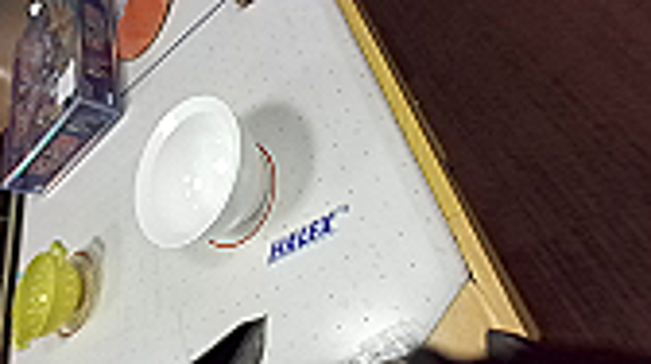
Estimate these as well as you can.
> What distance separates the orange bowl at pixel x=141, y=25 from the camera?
The orange bowl at pixel x=141, y=25 is at a depth of 58.3 centimetres.
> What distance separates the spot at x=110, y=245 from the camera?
The spot at x=110, y=245 is at a depth of 48.7 centimetres.
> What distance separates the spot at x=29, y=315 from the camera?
The spot at x=29, y=315 is at a depth of 46.8 centimetres.
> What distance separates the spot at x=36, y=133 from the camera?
The spot at x=36, y=133 is at a depth of 57.0 centimetres.
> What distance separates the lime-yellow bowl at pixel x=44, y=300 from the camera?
The lime-yellow bowl at pixel x=44, y=300 is at a depth of 47.7 centimetres.
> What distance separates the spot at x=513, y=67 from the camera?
The spot at x=513, y=67 is at a depth of 99.3 centimetres.
